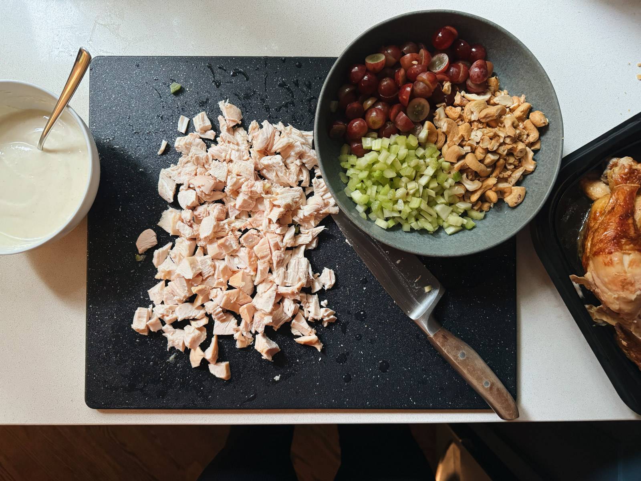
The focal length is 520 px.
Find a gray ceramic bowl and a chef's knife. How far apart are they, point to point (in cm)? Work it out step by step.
Gray ceramic bowl: at (510, 77), depth ≈ 48.0 cm
Chef's knife: at (420, 310), depth ≈ 50.4 cm
Offset in the image plane ≈ 23.1 cm
Depth offset = 50.4 - 48.0 = 2.4 cm
Straight-line distance = sqrt(offset in the image plane^2 + depth offset^2) = sqrt(23.1^2 + 2.4^2) = 23.2 cm
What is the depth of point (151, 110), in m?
0.526
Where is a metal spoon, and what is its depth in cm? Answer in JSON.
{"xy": [67, 91], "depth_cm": 45.7}
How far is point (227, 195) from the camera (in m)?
0.509
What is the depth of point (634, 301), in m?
0.441
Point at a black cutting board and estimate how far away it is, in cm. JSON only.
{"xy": [357, 297], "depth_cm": 51.6}
